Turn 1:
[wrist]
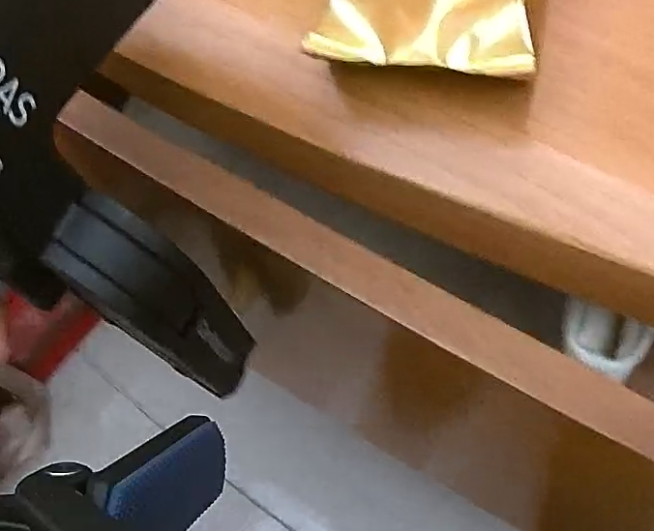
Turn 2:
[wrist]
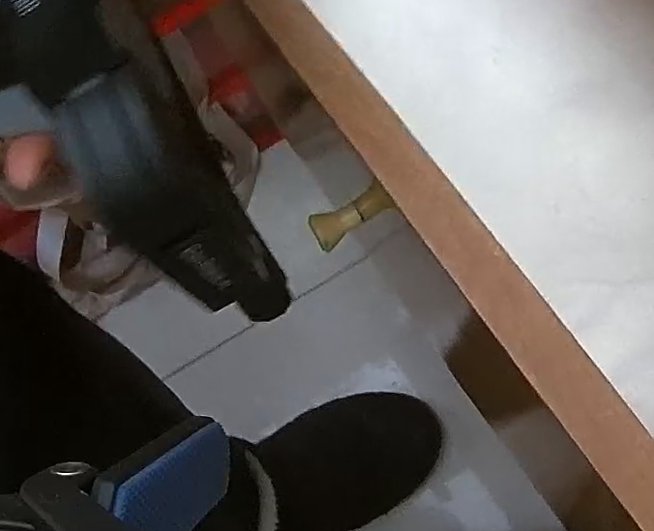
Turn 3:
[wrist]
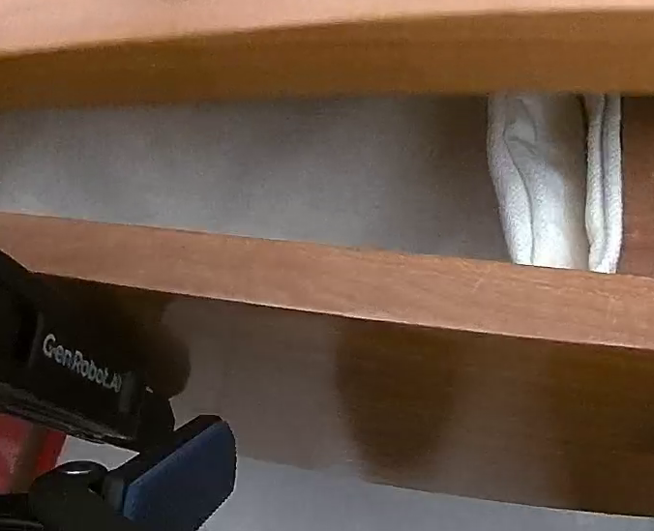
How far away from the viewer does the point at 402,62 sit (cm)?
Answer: Somewhere near 13.1 cm.
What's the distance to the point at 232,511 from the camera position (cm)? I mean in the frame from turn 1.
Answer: It's about 58.0 cm away.
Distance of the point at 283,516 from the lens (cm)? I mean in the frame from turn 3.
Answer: 53.6 cm.
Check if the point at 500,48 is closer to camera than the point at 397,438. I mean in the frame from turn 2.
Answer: Yes
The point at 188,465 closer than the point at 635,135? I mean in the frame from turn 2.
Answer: Yes
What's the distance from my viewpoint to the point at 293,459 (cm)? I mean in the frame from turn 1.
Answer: 59.4 cm or so.
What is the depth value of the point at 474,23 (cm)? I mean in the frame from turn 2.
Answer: It's roughly 30.2 cm from the lens.
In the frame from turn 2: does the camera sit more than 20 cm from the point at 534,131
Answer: Yes
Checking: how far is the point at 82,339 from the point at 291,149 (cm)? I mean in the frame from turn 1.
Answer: approx 55.3 cm
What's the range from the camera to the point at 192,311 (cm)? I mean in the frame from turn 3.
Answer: Somewhere near 12.7 cm.
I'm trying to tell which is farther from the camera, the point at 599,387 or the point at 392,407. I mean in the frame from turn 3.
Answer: My answer is the point at 392,407.
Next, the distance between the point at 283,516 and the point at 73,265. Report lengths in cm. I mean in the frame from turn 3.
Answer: Close to 44.8 cm.
